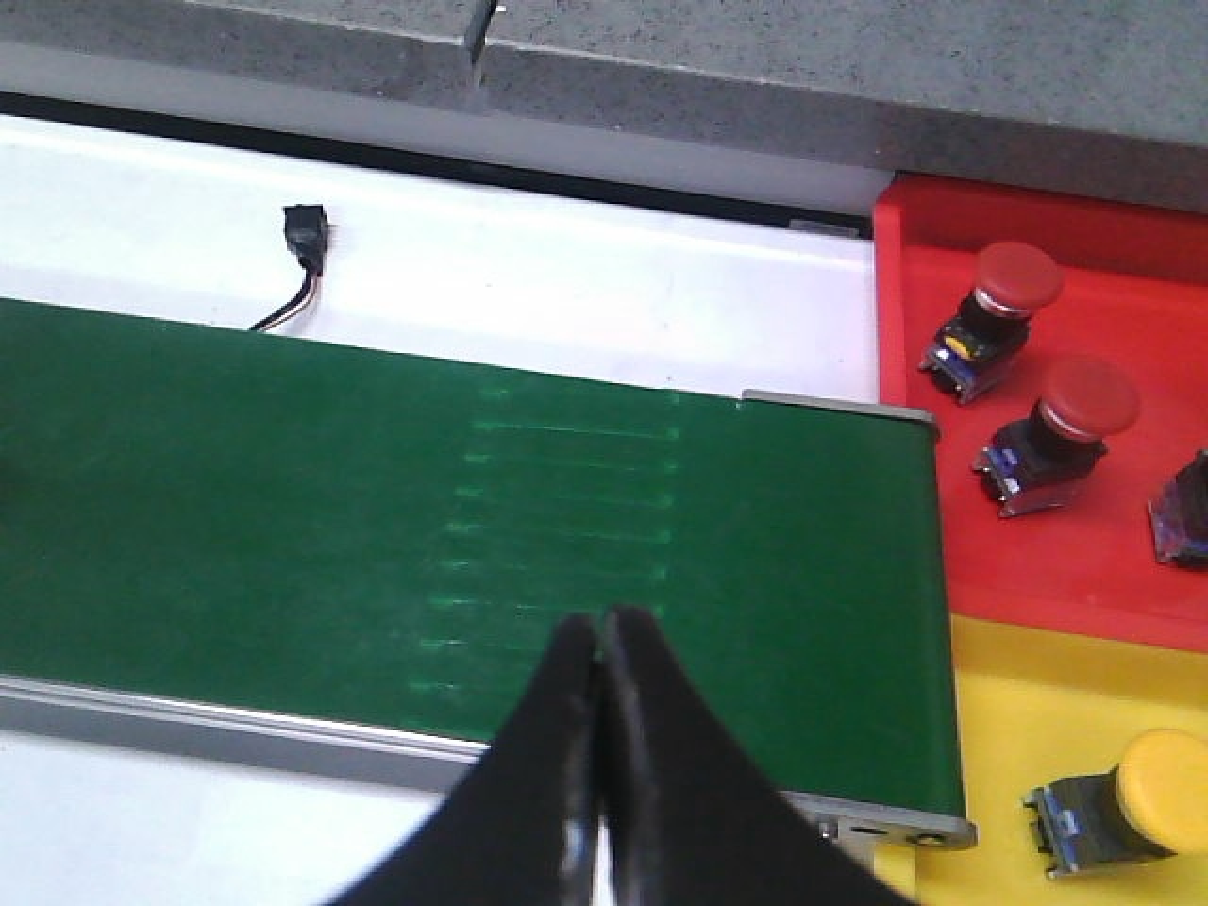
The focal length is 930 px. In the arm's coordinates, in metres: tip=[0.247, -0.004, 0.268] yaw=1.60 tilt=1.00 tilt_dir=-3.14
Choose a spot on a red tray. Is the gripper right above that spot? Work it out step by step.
Red tray: pixel (1076, 567)
Spot straight below the gripper: below the image
Offset right in the image ≈ 0.211 m
Offset up in the image ≈ 0.152 m
Image right, in the arm's axes = (cos(yaw), sin(yaw)) = (cos(1.60), sin(1.60)) = (-0.029, 1.000)
Image up, in the arm's axes = (-sin(yaw), cos(yaw)) = (-1.000, -0.029)
Move = offset right · image right + offset up · image up = 0.211 · (-0.029, 1.000) + 0.152 · (-1.000, -0.029) = (-0.158, 0.207) m
Target = tip + move = (0.247, -0.004) + (-0.158, 0.207) = (0.089, 0.203) m
Length of the move = √((-0.158)² + 0.207²) = 0.260 m
Lined up (within 0.02 m)? 0.260 ≥ 0.02, so no
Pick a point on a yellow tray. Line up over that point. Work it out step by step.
Yellow tray: pixel (1050, 703)
Spot straight below the gripper: below the image
Offset right in the image ≈ 0.182 m
Offset up in the image ≈ 0.092 m
Image right, in the arm's axes = (cos(yaw), sin(yaw)) = (cos(1.60), sin(1.60)) = (-0.029, 1.000)
Image up, in the arm's axes = (-sin(yaw), cos(yaw)) = (-1.000, -0.029)
Move = offset right · image right + offset up · image up = 0.182 · (-0.029, 1.000) + 0.092 · (-1.000, -0.029) = (-0.097, 0.179) m
Target = tip + move = (0.247, -0.004) + (-0.097, 0.179) = (0.150, 0.175) m
Length of the move = √((-0.097)² + 0.179²) = 0.204 m
Lined up already (within 0.02 m)? 0.204 ≥ 0.02, so no
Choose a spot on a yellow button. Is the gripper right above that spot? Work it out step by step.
Yellow button: pixel (1163, 765)
Spot straight below the gripper: below the image
Offset right in the image ≈ 0.174 m
Offset up in the image ≈ 0.045 m
Image right, in the arm's axes = (cos(yaw), sin(yaw)) = (cos(1.60), sin(1.60)) = (-0.029, 1.000)
Image up, in the arm's axes = (-sin(yaw), cos(yaw)) = (-1.000, -0.029)
Move = offset right · image right + offset up · image up = 0.174 · (-0.029, 1.000) + 0.045 · (-1.000, -0.029) = (-0.050, 0.173) m
Target = tip + move = (0.247, -0.004) + (-0.050, 0.173) = (0.197, 0.169) m
Length of the move = √((-0.050)² + 0.173²) = 0.180 m
Lined up (within 0.02 m)? 0.180 ≥ 0.02, so no
